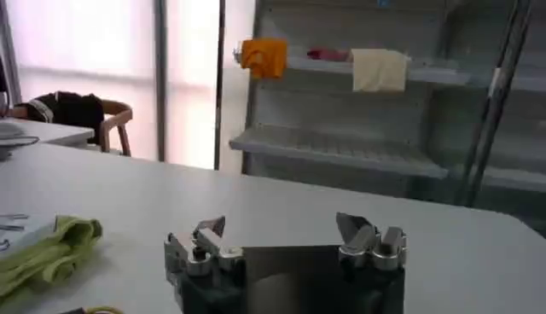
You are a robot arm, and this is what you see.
> dist the spot at 494,258 to the spot at 389,22? [cm] Leave out the unit.
124
> Depth reading at the spot at 431,55? [cm] Leave out the unit.
136
> Relative to the spot at 494,258, how far back does the spot at 251,55 sit? [cm] Leave out the unit.
69
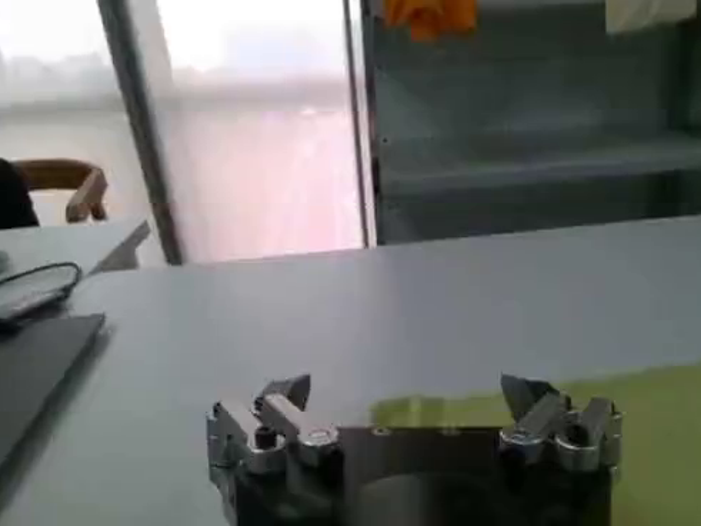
> dist the spot at 147,56 to the spot at 281,67? [cm] Leave out the unit.
41
> Depth reading at the spot at 657,402? [cm] Leave out the unit.
27
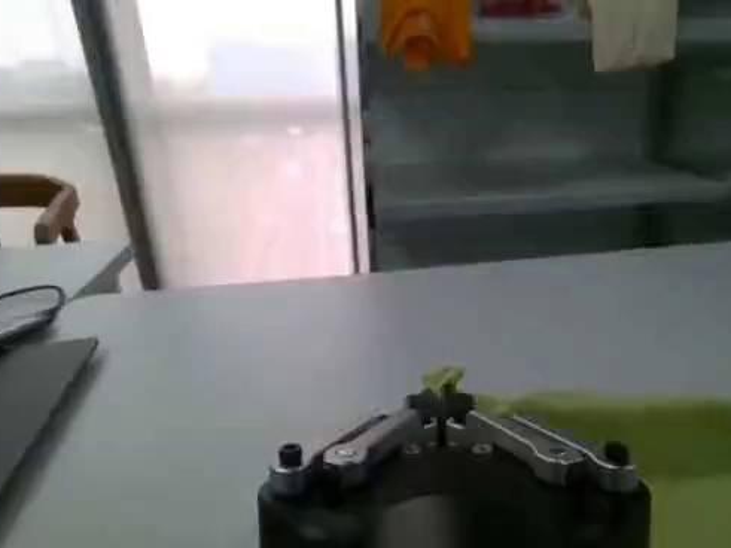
> dist the spot at 587,52 to the spot at 648,216? [cm] Leave out the unit.
55
> Depth reading at the spot at 432,201? [cm] Leave out the unit.
107
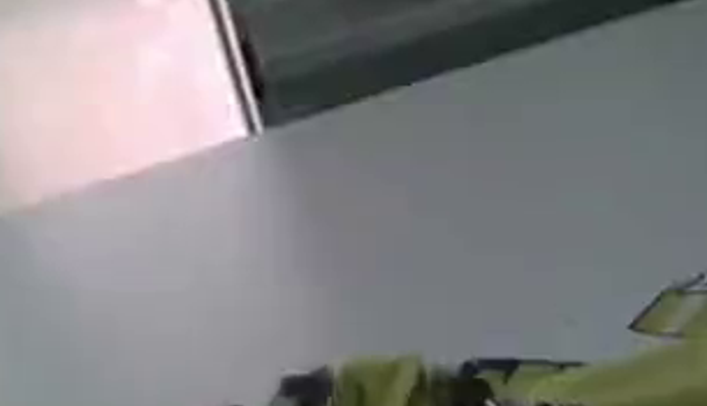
> dist the spot at 263,22 to the spot at 478,286? [cm] Leave out the unit.
109
> Depth reading at the spot at 478,286? [cm] Leave out the unit.
34
